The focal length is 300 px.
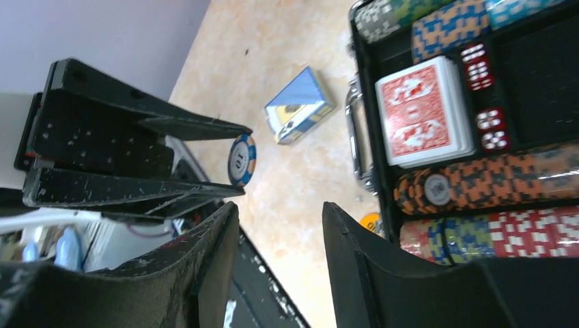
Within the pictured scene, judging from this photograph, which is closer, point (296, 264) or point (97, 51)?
point (296, 264)

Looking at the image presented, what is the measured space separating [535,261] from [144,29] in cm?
72.7

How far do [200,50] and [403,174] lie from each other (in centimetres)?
50.2

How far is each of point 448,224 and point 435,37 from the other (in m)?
0.16

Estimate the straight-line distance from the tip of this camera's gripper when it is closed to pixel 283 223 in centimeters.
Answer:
26.7

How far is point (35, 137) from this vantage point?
0.17 metres

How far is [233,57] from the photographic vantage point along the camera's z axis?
0.53 metres

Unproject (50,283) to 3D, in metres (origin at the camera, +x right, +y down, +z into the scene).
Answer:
(-0.029, 0.014, 0.035)

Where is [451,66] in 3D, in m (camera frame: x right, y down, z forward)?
(0.147, -0.090, 0.266)

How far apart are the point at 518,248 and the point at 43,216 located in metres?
0.54

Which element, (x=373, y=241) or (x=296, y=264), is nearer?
(x=373, y=241)

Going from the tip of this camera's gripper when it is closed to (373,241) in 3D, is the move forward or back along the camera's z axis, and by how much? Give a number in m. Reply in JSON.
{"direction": "back", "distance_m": 0.057}

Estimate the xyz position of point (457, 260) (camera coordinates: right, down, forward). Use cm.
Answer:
(13.3, 7.4, 23.2)

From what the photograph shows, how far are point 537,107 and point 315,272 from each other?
0.917 ft

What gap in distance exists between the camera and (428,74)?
0.896ft

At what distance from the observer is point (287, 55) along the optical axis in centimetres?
44.0

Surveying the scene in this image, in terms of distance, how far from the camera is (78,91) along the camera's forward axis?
0.18m

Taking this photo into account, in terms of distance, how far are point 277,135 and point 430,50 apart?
20.9 cm

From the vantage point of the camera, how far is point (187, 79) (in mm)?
633

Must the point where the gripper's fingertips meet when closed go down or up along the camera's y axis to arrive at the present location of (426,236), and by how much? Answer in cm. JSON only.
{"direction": "down", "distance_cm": 3.8}

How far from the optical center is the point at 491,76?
24.7 centimetres

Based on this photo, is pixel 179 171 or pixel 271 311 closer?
pixel 271 311

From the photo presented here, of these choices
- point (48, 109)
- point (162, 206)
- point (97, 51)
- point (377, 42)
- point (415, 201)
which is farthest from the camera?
point (97, 51)

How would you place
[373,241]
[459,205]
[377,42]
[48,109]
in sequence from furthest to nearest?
[377,42], [459,205], [48,109], [373,241]

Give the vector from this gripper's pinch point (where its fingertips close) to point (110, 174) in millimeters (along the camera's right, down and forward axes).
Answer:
(-122, -14, 56)

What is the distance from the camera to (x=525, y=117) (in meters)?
0.24

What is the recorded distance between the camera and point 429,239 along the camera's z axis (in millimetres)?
242
